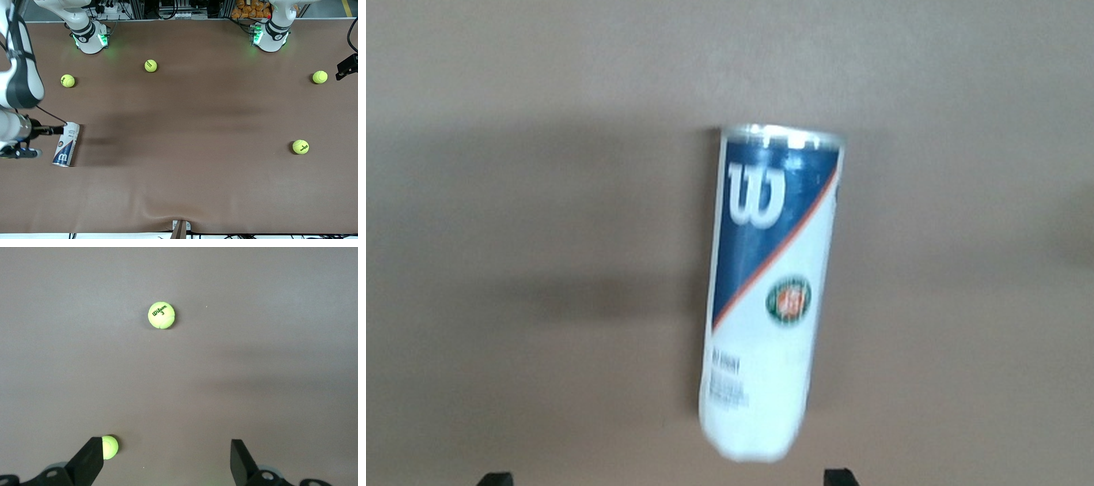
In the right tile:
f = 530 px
Q1. Which way to the can at (769, 300) from the tool tip, left or right?
A1. right

Q2. The can at (769, 300) is how far from the camera, in centimeters? Roughly is fine.
A2. 31cm

